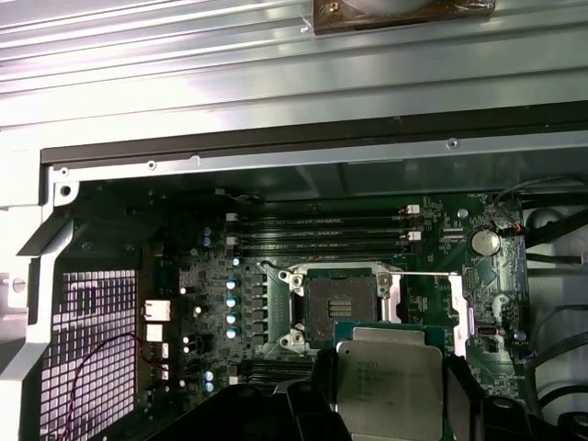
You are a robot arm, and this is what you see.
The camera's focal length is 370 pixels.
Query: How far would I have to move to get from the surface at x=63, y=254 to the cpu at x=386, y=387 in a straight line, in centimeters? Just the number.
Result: 19.0
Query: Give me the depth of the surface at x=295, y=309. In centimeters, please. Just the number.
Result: 31.2
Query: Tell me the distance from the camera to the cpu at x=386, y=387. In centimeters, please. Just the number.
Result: 14.7
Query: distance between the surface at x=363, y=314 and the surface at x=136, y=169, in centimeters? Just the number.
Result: 20.4
